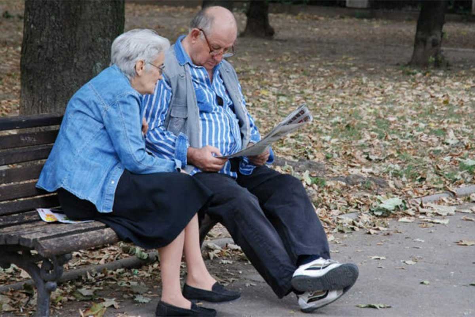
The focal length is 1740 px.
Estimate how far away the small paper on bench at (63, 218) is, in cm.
836.7
